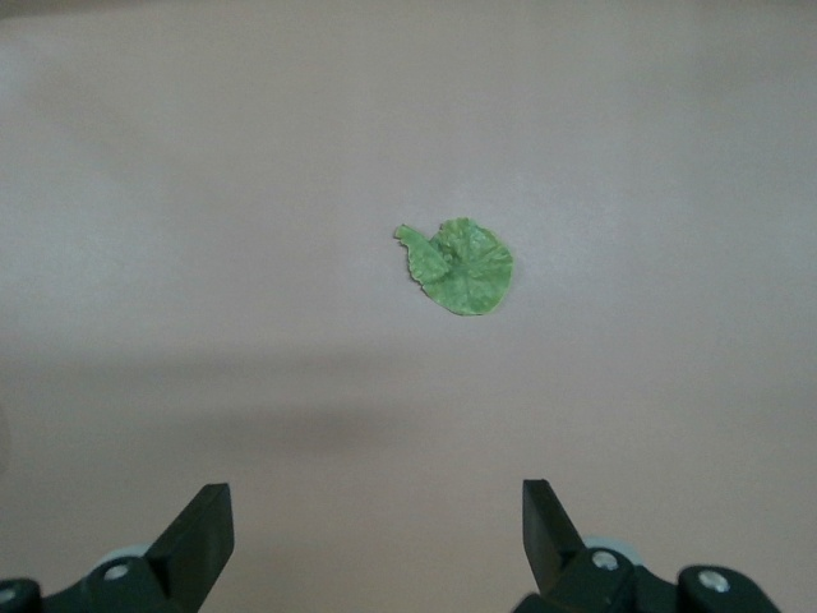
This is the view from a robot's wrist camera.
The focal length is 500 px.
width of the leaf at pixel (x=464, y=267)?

0.119 meters

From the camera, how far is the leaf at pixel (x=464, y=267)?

0.580 meters

